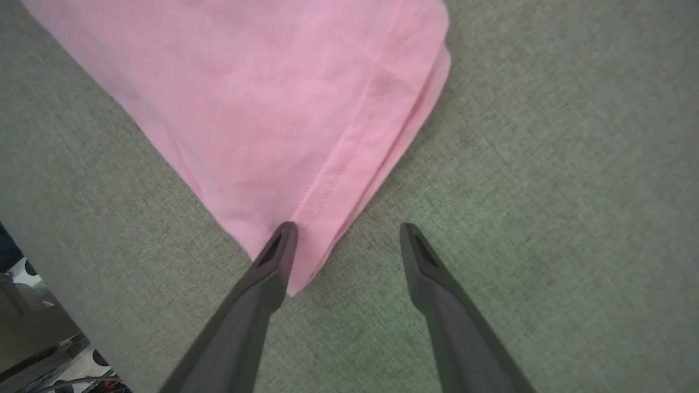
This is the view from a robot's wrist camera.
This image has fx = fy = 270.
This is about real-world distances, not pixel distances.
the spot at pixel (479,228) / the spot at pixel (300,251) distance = 7.5 cm
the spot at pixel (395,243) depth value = 11.2 cm
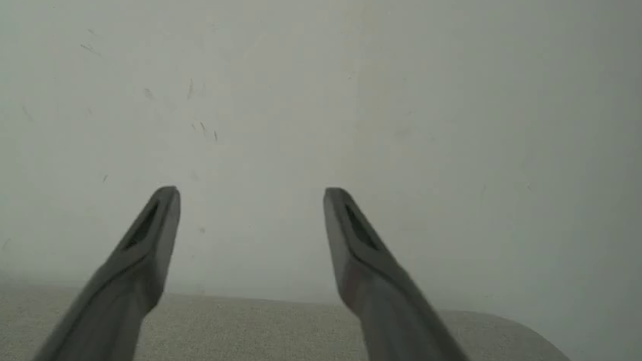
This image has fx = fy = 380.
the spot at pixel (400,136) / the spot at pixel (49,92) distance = 52.1 cm
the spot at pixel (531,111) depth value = 55.7 cm
